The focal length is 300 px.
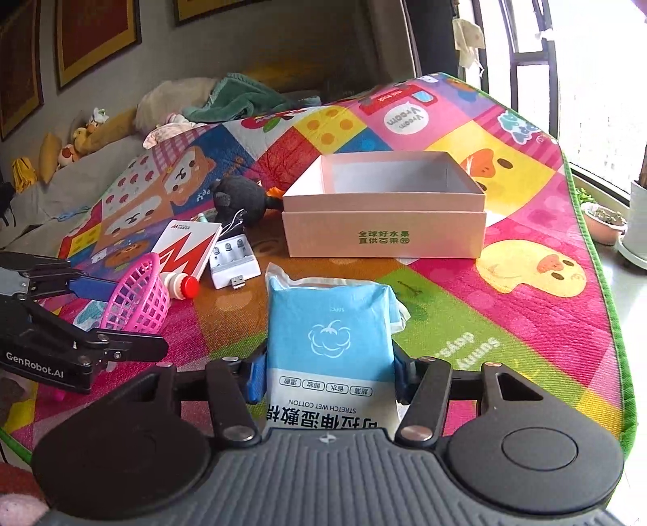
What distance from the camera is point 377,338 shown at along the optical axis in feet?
0.387

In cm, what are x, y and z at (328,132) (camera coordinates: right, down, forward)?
(0.1, -25.9, 50.5)

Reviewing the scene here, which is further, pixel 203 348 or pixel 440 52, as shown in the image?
pixel 440 52

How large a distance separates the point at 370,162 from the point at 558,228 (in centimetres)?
29.1

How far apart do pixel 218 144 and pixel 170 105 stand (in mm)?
680

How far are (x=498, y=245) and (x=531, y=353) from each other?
0.532 feet

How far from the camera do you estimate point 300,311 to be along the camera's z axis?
124 mm

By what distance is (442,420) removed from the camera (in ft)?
0.205

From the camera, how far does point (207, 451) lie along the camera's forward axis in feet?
0.160

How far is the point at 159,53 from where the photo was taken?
1.008 metres

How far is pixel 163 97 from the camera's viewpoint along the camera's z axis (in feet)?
3.135

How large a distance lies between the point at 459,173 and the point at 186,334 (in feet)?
1.164

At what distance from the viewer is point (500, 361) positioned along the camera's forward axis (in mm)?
176

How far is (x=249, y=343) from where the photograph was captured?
223 mm

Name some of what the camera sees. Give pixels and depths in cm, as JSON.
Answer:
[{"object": "wipes pack", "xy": [330, 344], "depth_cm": 11.7}, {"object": "box", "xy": [384, 206], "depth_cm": 27.1}]

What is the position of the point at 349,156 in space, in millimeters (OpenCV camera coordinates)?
(34, -180, 433)

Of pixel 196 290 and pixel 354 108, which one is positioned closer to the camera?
pixel 196 290

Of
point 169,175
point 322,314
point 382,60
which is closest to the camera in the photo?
point 322,314
